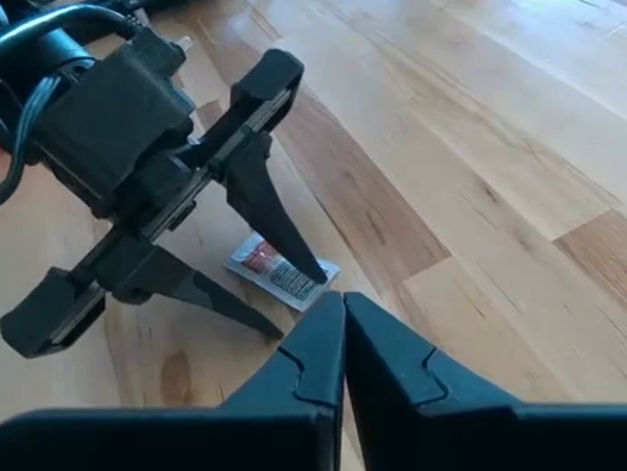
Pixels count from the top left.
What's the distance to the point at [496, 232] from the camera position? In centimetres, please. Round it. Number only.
24

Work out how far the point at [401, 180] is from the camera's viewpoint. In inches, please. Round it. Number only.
11

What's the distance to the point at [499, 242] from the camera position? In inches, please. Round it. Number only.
9

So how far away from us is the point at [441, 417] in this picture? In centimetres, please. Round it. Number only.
5

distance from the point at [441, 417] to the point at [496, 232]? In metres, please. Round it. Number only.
0.20

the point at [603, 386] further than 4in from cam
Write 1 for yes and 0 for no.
1

